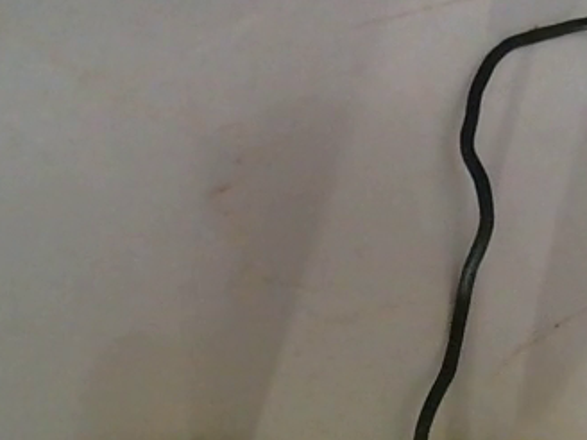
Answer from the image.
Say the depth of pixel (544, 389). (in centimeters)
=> 9.3 cm.
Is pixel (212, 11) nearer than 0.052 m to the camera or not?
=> Nope.
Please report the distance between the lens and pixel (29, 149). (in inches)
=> 3.6 in.
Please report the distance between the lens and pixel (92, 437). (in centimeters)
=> 9.5 cm.
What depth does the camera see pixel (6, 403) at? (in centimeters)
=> 9.5 cm.
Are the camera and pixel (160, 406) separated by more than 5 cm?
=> Yep.
